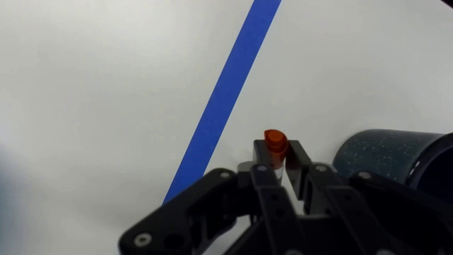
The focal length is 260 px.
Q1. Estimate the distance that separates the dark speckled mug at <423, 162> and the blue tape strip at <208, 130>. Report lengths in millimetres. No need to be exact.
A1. I'd say 166 millimeters.

